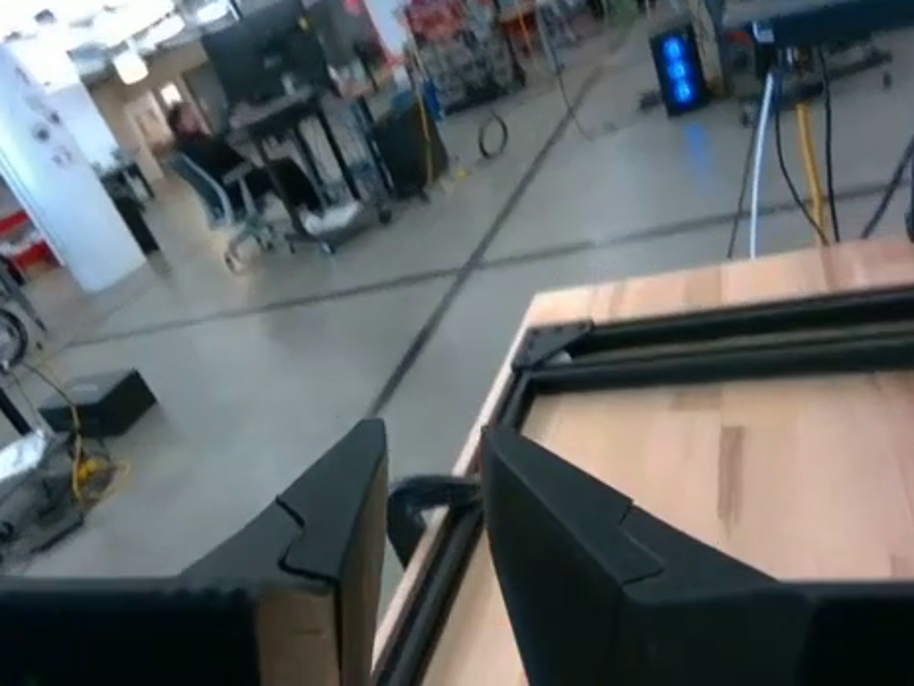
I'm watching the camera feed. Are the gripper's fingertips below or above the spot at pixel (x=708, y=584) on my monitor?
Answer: above
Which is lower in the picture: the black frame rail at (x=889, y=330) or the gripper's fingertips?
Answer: the gripper's fingertips
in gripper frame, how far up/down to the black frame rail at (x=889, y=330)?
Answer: down 3.1 inches
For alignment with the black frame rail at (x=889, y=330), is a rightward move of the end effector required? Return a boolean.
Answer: true
